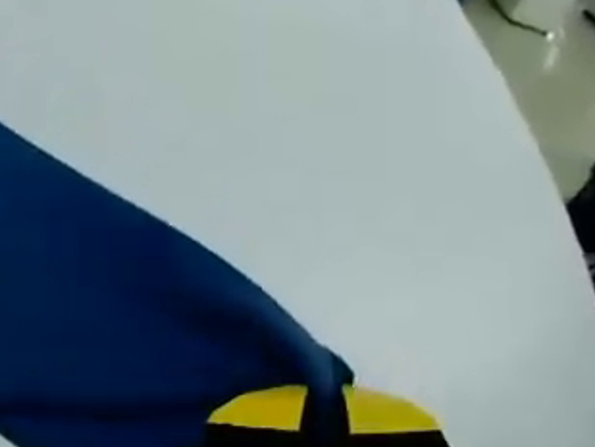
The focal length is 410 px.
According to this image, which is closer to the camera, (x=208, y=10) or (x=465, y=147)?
(x=465, y=147)

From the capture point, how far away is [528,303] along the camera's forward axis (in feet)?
0.509

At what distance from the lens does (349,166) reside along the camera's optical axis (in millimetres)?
186

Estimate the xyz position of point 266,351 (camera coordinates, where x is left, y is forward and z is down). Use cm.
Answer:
(1.0, 13.0, 4.2)

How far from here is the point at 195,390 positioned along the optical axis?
0.123 m

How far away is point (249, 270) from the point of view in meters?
0.152

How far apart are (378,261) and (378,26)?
0.185m

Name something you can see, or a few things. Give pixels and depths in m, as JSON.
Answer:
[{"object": "blue panel", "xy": [43, 280], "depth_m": 0.136}]

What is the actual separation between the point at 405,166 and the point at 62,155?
0.543 feet

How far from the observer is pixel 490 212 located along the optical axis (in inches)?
7.09

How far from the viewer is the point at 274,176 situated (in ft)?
0.583

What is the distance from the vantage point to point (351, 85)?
21.8 cm

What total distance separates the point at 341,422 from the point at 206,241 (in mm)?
88

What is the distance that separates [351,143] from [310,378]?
118 millimetres

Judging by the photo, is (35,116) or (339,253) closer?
(339,253)

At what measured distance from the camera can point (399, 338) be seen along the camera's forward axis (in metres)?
0.143

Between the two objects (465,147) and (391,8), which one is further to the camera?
(391,8)

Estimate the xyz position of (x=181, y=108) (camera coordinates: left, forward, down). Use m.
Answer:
(0.059, 0.195, -0.057)
